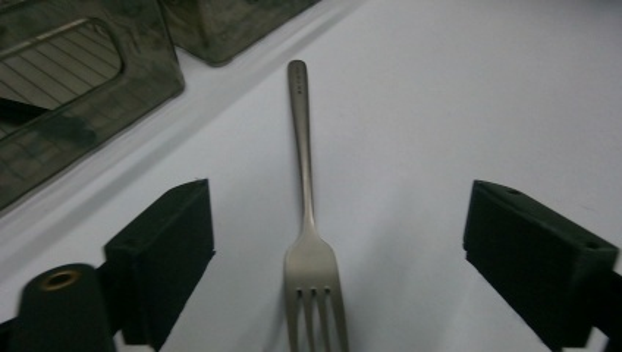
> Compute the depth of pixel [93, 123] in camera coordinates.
16.6 centimeters.
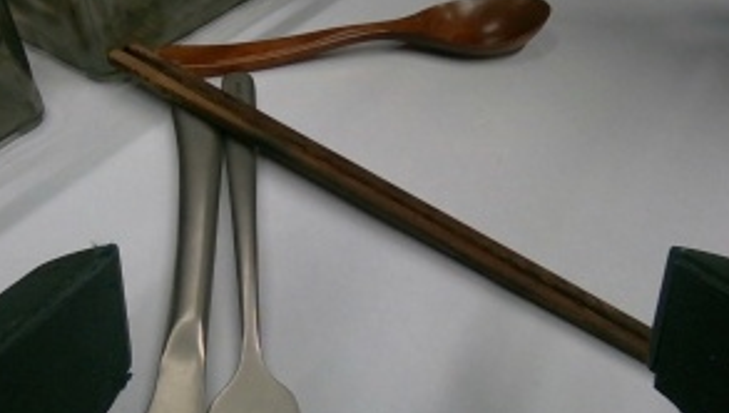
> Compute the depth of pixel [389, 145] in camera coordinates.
20.9 centimeters.
